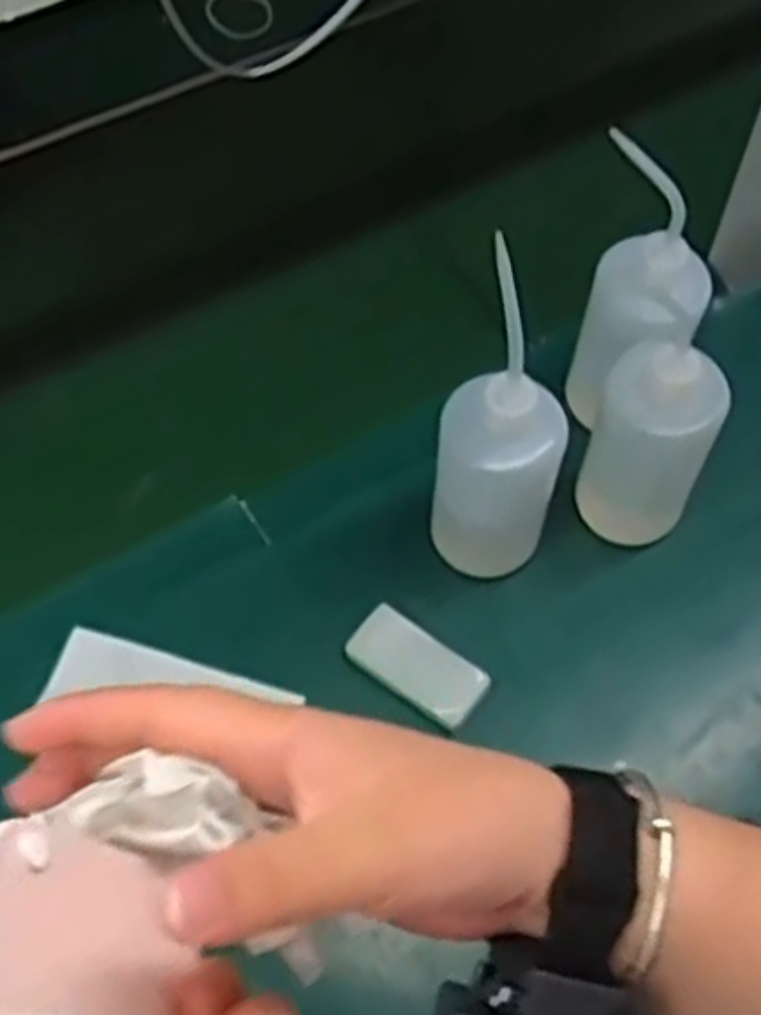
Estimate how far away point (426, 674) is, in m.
0.70
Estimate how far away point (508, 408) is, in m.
0.64
